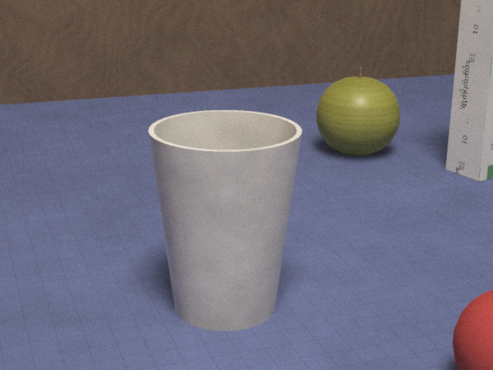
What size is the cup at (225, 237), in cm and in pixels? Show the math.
Physical span ≈ 13.5 cm
Opposite edges: (225, 110), (225, 330)
Span in pixels = 330 - 110 = 220 px
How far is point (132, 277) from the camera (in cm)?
56.8
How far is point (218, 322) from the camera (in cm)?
49.8
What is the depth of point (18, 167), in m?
0.783
